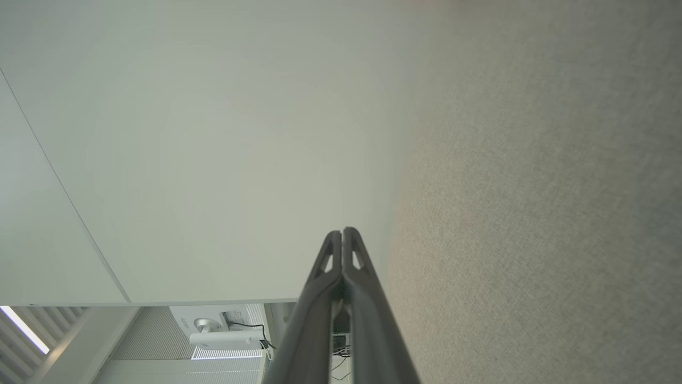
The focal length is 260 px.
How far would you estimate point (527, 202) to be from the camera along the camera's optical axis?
0.158m

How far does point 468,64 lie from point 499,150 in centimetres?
9.3

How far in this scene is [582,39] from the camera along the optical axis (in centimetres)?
12.3

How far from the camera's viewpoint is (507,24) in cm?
17.5

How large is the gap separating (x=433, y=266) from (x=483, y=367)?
0.106 m

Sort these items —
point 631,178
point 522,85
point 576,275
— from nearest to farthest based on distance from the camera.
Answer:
point 631,178, point 576,275, point 522,85

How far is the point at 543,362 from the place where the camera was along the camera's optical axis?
148 mm

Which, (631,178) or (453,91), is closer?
(631,178)

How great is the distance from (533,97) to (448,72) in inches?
5.09

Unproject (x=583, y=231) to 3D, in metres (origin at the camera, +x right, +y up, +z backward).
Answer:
(0.120, -0.009, -0.126)

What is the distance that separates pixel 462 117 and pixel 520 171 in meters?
0.091

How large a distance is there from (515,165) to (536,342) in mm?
109

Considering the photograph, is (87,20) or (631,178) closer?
(631,178)

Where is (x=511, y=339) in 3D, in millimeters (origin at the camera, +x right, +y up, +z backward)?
(115, -84, -173)

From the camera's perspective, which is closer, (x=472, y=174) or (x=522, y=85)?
(x=522, y=85)

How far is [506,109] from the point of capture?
176mm

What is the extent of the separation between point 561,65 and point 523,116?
1.28 inches

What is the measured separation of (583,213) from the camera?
0.411 feet

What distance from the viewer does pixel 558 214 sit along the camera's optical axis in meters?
0.139

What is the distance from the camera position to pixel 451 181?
249 millimetres

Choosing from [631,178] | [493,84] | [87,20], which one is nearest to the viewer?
[631,178]

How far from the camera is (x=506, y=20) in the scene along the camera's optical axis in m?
0.175

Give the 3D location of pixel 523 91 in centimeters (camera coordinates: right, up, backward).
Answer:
(11.5, 7.7, -16.2)
